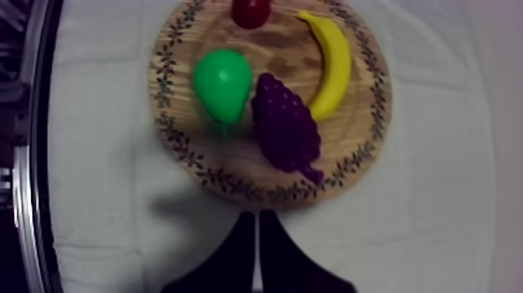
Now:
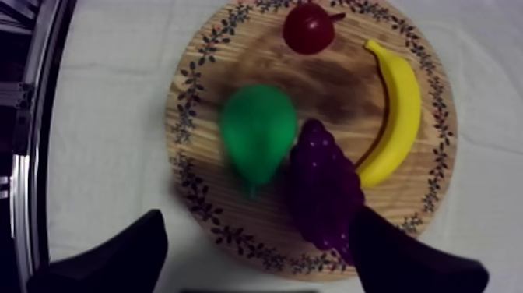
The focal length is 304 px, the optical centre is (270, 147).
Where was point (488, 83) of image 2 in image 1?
[410, 33]
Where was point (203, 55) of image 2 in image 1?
[172, 39]
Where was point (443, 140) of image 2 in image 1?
[376, 80]
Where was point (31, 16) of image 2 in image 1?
[21, 29]
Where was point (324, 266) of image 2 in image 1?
[297, 193]
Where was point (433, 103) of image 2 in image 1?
[362, 52]
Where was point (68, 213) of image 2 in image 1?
[70, 188]
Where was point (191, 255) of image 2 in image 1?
[182, 203]
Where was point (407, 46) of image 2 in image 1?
[332, 12]
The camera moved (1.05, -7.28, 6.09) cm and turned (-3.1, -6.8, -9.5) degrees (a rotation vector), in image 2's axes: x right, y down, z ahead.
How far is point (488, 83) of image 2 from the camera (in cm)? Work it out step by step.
In image 1: (410, 33)
Lens distortion: too large to triangulate
Depth ≈ 30.6 cm
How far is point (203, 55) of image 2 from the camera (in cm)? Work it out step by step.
In image 1: (172, 39)
Lens distortion: too large to triangulate
Depth ≈ 26.5 cm
